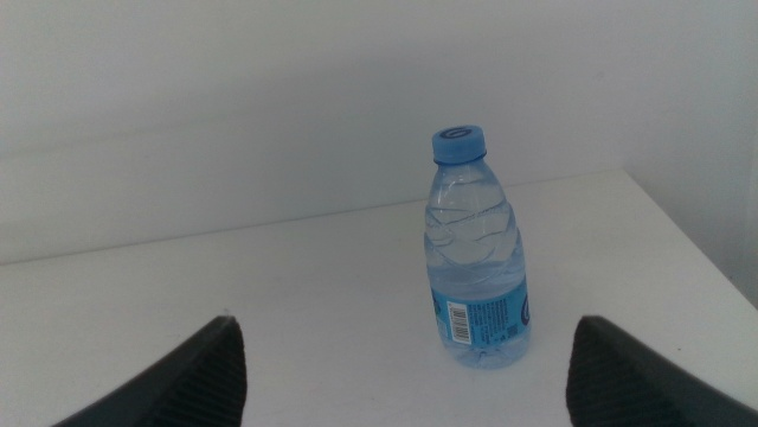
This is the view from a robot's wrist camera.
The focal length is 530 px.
real length of the bottle: 16.3 centimetres.
